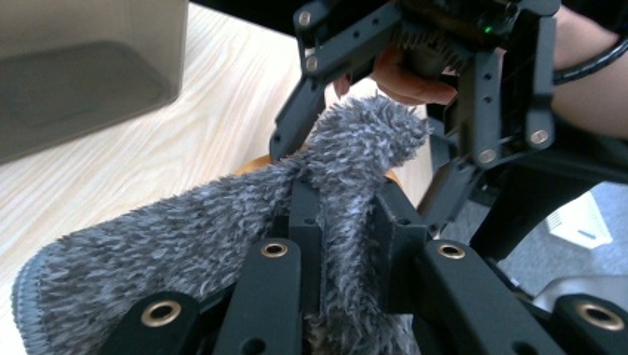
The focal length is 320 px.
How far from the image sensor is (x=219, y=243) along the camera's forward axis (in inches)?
4.49

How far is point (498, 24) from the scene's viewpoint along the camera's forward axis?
0.431ft

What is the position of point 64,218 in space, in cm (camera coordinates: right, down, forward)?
(-16.5, 2.7, 21.1)

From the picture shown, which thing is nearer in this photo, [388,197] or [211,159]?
[388,197]

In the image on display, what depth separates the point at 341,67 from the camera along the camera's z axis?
0.479ft

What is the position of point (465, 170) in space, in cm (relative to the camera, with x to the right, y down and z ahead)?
(6.1, -0.3, 13.0)

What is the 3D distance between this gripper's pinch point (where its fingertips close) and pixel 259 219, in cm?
3.0

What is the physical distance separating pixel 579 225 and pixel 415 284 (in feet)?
5.29

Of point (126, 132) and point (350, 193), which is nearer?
point (350, 193)

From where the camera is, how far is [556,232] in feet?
4.30

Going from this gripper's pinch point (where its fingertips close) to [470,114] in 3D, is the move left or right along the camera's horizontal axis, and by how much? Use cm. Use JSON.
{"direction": "right", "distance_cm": 5.6}

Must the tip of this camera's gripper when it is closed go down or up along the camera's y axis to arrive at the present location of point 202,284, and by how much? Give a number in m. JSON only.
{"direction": "down", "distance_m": 0.028}

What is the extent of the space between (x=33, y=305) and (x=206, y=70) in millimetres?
310

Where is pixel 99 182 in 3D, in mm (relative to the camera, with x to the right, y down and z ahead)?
(-157, 4, 234)

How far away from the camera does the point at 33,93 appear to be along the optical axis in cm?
23.6

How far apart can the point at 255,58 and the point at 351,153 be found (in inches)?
13.14

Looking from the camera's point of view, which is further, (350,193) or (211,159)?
(211,159)

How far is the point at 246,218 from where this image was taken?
116 millimetres

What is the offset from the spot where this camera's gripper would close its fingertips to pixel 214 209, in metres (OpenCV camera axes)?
(-0.047, 0.004, 0.006)

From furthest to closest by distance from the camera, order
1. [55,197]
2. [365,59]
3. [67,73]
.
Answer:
[67,73], [55,197], [365,59]

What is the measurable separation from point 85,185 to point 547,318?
26.9 centimetres

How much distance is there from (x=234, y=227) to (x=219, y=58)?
0.31 metres

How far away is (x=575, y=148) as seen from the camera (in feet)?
1.14

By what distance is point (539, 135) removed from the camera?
0.13 m

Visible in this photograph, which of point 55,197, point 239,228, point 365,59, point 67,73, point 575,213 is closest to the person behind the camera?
point 239,228

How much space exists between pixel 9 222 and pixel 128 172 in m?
0.07

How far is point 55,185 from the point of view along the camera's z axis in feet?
0.73
